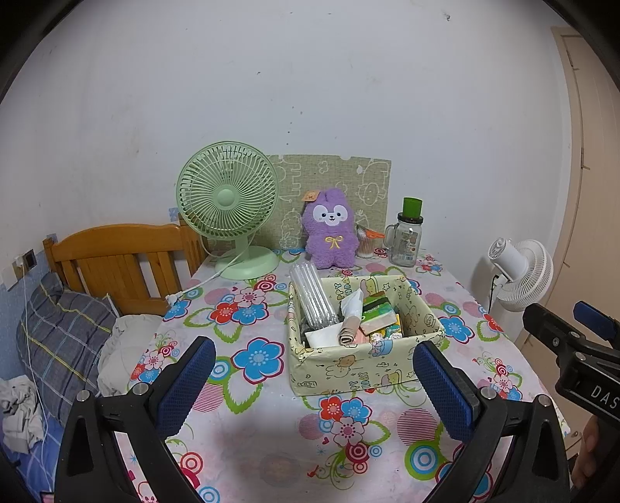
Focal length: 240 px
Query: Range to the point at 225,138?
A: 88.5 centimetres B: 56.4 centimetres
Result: B
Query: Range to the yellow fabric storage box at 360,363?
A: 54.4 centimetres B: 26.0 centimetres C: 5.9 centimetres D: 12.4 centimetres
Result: B
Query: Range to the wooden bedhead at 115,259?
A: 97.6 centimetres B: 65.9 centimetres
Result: B
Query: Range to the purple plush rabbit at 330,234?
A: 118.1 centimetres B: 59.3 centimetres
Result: B
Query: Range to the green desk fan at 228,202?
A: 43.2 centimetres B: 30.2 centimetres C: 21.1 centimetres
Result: A
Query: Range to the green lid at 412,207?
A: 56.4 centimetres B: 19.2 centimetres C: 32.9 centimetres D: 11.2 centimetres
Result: A
